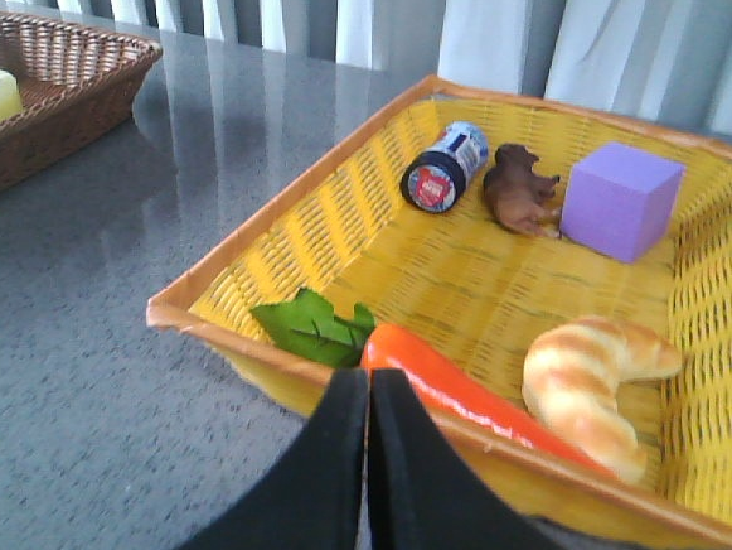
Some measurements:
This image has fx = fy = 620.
Would you say the spot at pixel (x=338, y=290) or the spot at pixel (x=654, y=463) is farther from the camera? Answer in a sentence. -> It's the spot at pixel (x=338, y=290).
Which object has the greater depth, the spot at pixel (x=731, y=430) or the spot at pixel (x=266, y=275)? Answer in a sentence. -> The spot at pixel (x=266, y=275) is further.
Looking at this photo, what's the depth of the spot at pixel (x=149, y=286)? Tell me briefly. -> 43.3 cm, roughly.
camera to the spot at pixel (x=655, y=462) distance pls
Answer in a sentence. -> Its depth is about 32.5 cm.
